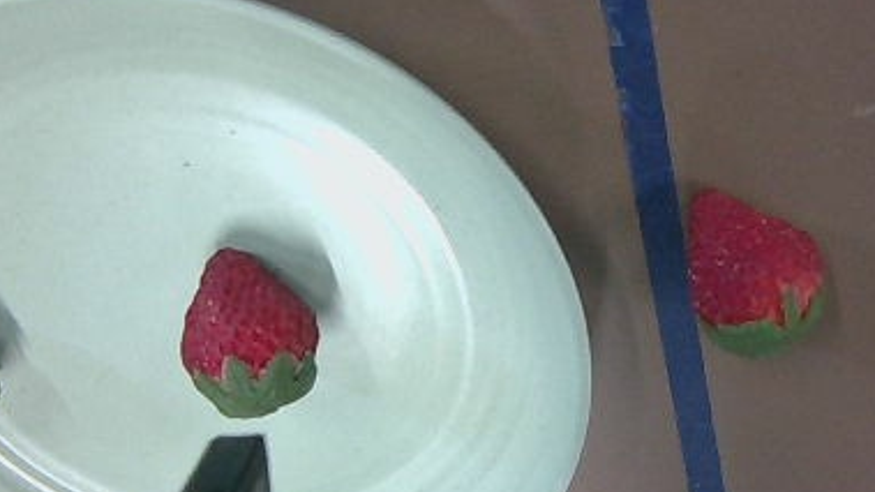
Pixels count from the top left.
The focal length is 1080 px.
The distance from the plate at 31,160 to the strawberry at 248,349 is 6.8 cm.
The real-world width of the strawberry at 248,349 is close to 3.4 cm.
